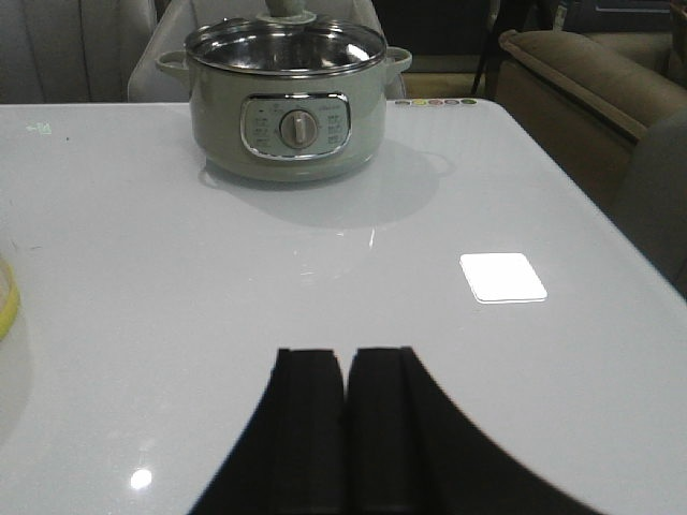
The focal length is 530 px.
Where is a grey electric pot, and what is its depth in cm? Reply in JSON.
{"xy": [290, 101], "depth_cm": 55.2}
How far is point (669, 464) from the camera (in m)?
0.35
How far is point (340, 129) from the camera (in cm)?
58.5
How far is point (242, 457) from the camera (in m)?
0.08
